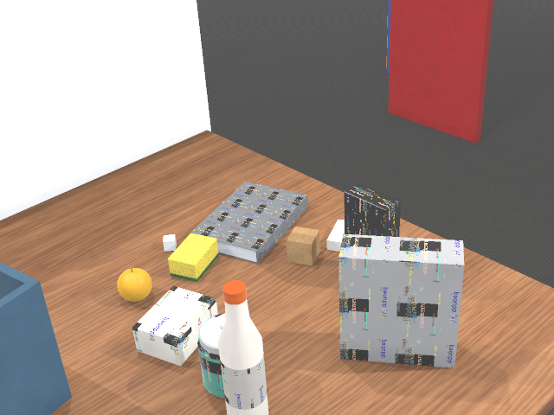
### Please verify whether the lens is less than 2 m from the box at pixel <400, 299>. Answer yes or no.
Yes.

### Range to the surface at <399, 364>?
1.17 m.

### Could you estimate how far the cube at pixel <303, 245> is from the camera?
1.38 m.

